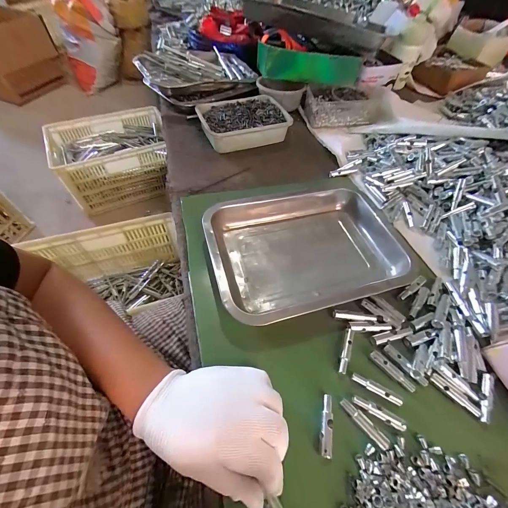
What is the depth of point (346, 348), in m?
0.285
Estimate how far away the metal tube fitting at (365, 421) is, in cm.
25.0
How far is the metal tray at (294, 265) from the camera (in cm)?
35.5
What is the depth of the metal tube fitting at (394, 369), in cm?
27.9
